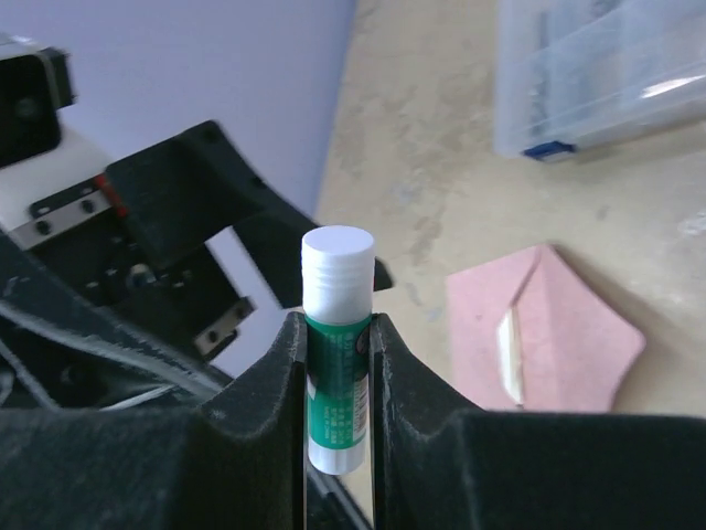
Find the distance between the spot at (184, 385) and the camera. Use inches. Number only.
6.0
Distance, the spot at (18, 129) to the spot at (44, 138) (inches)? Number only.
0.4
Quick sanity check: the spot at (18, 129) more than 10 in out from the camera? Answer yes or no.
no
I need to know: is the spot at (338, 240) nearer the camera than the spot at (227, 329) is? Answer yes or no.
yes
